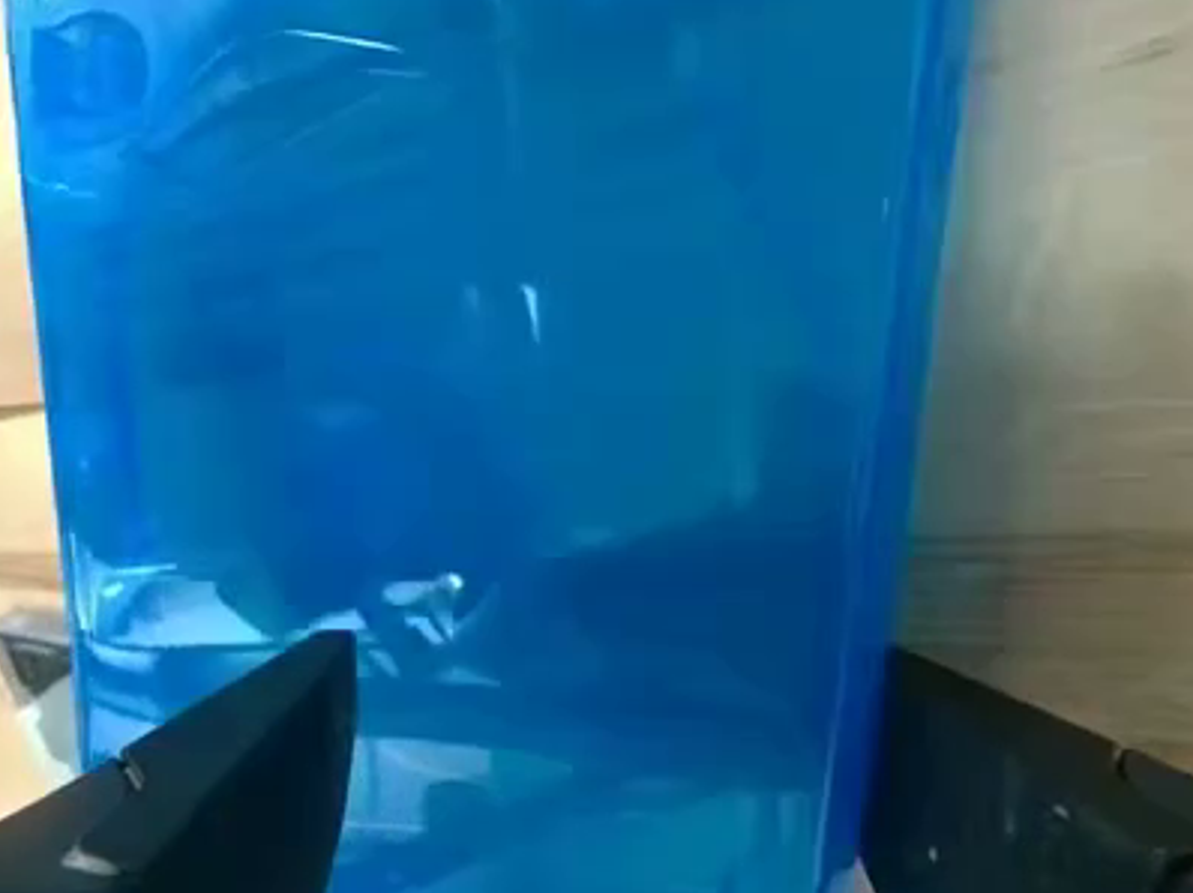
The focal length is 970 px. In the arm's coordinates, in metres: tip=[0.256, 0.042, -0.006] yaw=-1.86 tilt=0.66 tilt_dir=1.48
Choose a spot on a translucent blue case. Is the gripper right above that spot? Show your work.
Translucent blue case: pixel (469, 492)
Where the gripper would land: (667, 641)
Gap right in the picture ~ -0.031 m
Gap up in the picture ~ 0.012 m
Picture right, in the arm's axes = (cos(yaw), sin(yaw)) = (cos(-1.86), sin(-1.86)) = (-0.285, -0.958)
Picture up, in the arm's axes = (-sin(yaw), cos(yaw)) = (0.958, -0.285)
Move = gap right * picture right + gap up * picture up = -0.031 * (-0.285, -0.958) + 0.012 * (0.958, -0.285) = (0.020, 0.026) m
Target = tip + move = (0.256, 0.042) + (0.020, 0.026) = (0.276, 0.068) m
Distance to move = sqrt(0.020**2 + 0.026**2) = 0.033 m
Lined up (within 0.02 m)? 0.033 >= 0.02, so no
